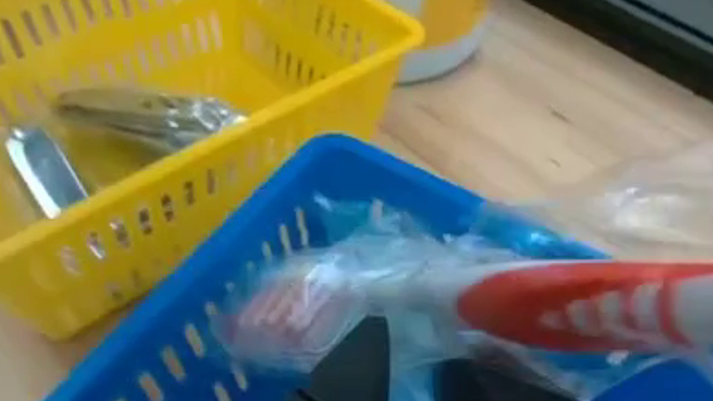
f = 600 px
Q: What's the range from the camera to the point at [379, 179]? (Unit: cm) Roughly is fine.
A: 15 cm
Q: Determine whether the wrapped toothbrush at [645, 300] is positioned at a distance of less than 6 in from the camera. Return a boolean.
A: true
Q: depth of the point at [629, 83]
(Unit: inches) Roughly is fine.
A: 11 in
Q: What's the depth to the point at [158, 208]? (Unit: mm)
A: 156 mm
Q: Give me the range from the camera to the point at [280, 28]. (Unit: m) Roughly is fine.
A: 0.25 m
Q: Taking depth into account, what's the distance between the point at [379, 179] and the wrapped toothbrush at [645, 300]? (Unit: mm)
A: 88 mm
